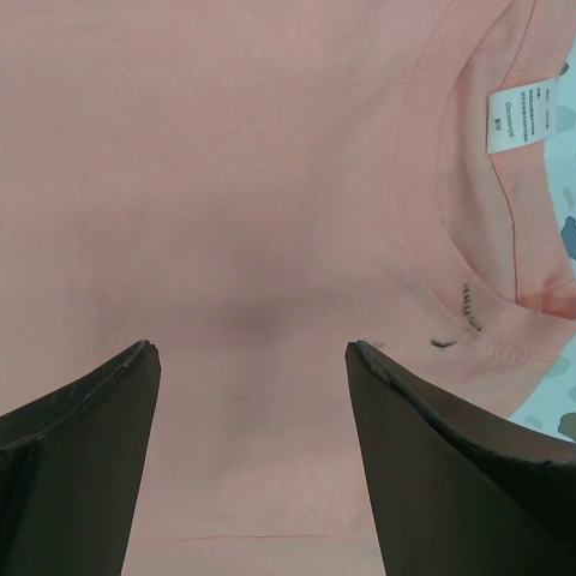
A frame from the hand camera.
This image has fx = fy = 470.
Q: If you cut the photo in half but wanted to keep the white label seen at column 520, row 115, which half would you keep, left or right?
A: right
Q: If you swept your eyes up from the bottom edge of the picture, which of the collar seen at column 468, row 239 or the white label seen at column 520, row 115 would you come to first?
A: the collar
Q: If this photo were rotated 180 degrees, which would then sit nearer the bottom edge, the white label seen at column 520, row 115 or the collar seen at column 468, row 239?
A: the white label
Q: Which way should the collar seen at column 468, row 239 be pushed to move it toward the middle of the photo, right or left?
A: left
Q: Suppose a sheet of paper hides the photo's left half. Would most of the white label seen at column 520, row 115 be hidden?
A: no
